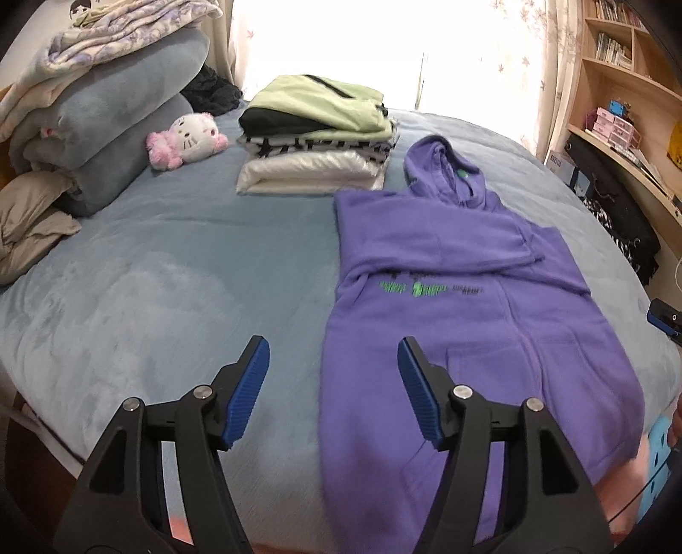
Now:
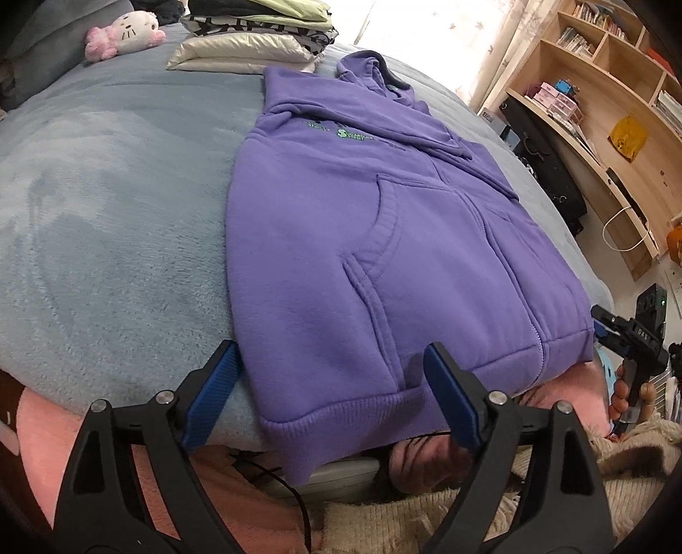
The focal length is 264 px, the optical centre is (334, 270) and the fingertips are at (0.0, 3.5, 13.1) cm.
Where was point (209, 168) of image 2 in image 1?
[299, 372]
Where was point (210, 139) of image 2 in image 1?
[296, 321]
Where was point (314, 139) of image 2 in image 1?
[390, 311]
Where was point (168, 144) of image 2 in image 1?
[258, 329]
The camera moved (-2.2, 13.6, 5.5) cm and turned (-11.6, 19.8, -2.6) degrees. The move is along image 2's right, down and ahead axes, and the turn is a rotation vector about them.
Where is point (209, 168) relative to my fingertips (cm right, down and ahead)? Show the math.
Match in image 1: (299, 372)
Lens distortion: too large to triangulate
Depth ≈ 20.1 cm
Right of the camera ≈ -11.1 cm
Down from the camera ≈ -9.0 cm
From the fingertips = (right, down, depth) - fingertips = (-11.1, -9.0, 20.1) - (0.0, 3.5, 13.1) = (-11.1, -12.5, 7.0) cm
Between the fingers? no
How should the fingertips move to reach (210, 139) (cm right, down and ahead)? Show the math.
Match in image 1: (296, 321)
Lens distortion: too large to triangulate
Depth ≈ 22.8 cm
Right of the camera ≈ -12.9 cm
Down from the camera ≈ -13.6 cm
From the fingertips = (right, down, depth) - fingertips = (-12.9, -13.6, 22.8) - (0.0, 3.5, 13.1) = (-12.9, -17.1, 9.7) cm
Between the fingers? no
